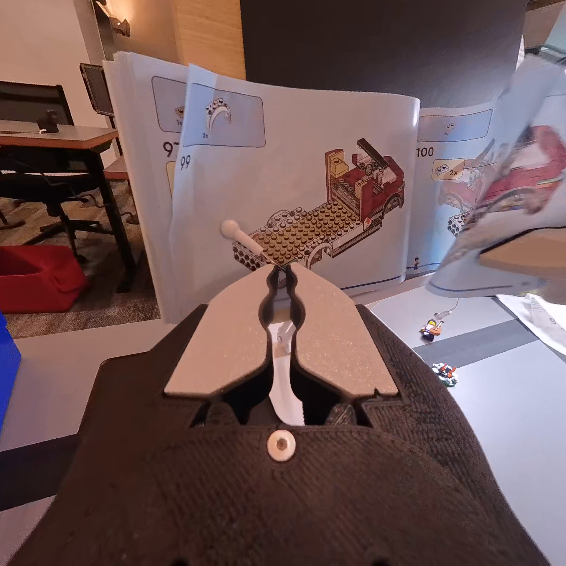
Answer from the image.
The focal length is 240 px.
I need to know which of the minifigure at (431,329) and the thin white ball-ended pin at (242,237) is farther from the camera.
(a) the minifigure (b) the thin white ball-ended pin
a
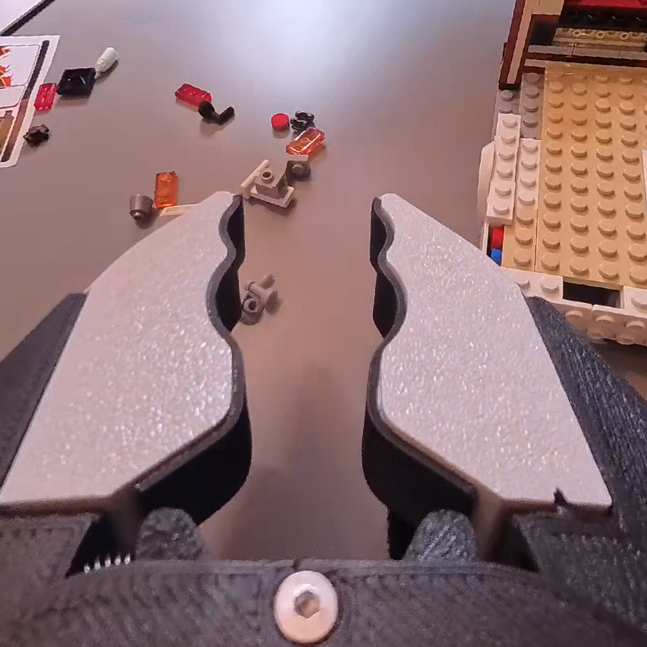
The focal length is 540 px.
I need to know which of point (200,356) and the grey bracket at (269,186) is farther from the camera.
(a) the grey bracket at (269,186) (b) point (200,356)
a
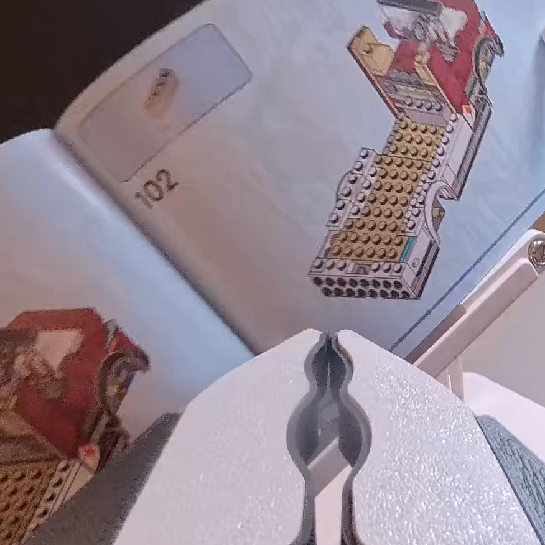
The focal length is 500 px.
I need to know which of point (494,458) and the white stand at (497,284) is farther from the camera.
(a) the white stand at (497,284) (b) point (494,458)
a
